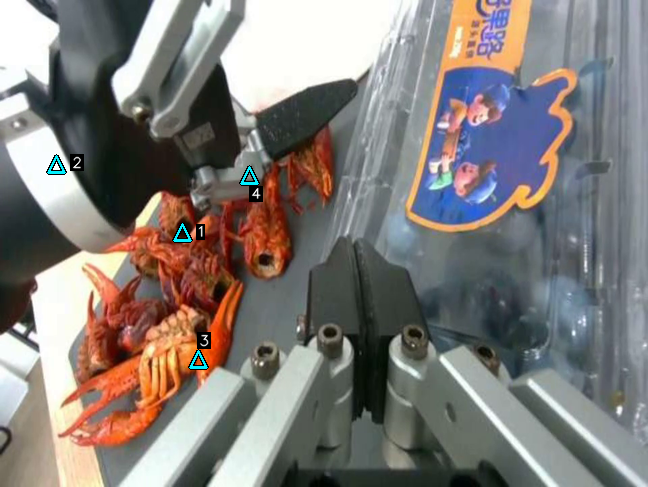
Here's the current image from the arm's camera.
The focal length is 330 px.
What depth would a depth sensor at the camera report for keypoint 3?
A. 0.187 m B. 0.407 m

A

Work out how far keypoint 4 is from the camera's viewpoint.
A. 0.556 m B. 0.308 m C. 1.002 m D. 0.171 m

D

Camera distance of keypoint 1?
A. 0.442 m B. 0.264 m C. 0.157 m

B

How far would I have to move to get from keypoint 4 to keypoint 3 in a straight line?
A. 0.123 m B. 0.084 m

B

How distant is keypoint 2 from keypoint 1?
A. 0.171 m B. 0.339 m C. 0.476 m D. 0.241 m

A

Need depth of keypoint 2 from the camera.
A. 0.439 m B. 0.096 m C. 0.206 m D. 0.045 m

B

